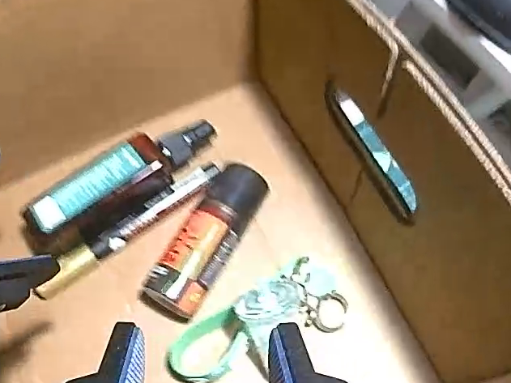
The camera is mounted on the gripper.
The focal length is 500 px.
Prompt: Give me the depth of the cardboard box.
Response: 29.8 centimeters

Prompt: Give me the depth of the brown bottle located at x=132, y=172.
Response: 30.5 centimeters

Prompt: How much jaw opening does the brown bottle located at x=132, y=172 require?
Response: 4.1 centimeters

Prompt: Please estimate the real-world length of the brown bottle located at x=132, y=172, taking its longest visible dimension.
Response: 13.8 centimeters

